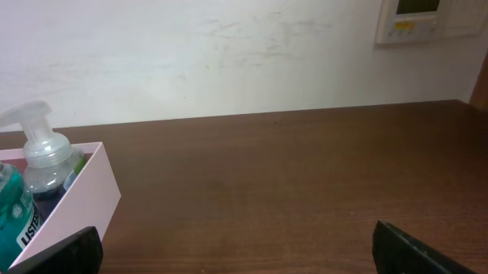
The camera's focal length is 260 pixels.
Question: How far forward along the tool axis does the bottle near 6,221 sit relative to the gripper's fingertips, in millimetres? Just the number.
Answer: 91

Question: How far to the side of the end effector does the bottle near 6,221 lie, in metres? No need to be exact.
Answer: 0.18 left

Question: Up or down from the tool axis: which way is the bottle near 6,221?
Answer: down

